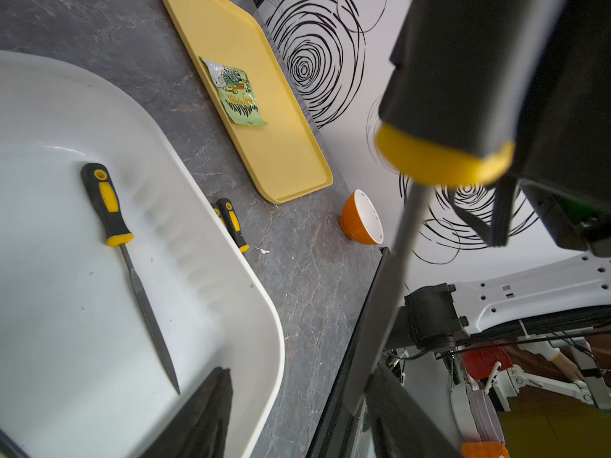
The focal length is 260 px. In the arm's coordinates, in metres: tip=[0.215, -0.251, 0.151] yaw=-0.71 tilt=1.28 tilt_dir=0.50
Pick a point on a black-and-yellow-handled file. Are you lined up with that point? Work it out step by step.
Black-and-yellow-handled file: at (225, 202)
Going straight down, the gripper lands at: (134, 404)
Gap right in the picture ≈ 0.026 m
Gap up in the picture ≈ 0.179 m
Picture right, in the arm's axes = (cos(yaw), sin(yaw)) = (cos(-0.71), sin(-0.71)) = (0.758, -0.652)
Picture up, in the arm's axes = (-sin(yaw), cos(yaw)) = (0.652, 0.758)
Move = gap right × picture right + gap up × picture up = 0.026 × (0.758, -0.652) + 0.179 × (0.652, 0.758) = (0.136, 0.119) m
Goal = tip + move = (0.215, -0.251) + (0.136, 0.119) = (0.351, -0.132) m
Distance to move = √(0.136² + 0.119²) = 0.181 m
Lined up (within 0.02 m)? 0.181 ≥ 0.02, so no
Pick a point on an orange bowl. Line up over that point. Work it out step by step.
Orange bowl: at (367, 234)
Going straight down, the gripper lands at: (134, 404)
Gap right in the picture ≈ 0.320 m
Gap up in the picture ≈ 0.284 m
Picture right, in the arm's axes = (cos(yaw), sin(yaw)) = (cos(-0.71), sin(-0.71)) = (0.758, -0.652)
Picture up, in the arm's axes = (-sin(yaw), cos(yaw)) = (0.652, 0.758)
Move = gap right × picture right + gap up × picture up = 0.320 × (0.758, -0.652) + 0.284 × (0.652, 0.758) = (0.428, 0.007) m
Goal = tip + move = (0.215, -0.251) + (0.428, 0.007) = (0.643, -0.244) m
Distance to move = √(0.428² + 0.007²) = 0.428 m
Lined up before the move (within 0.02 m)? 0.428 ≥ 0.02, so no
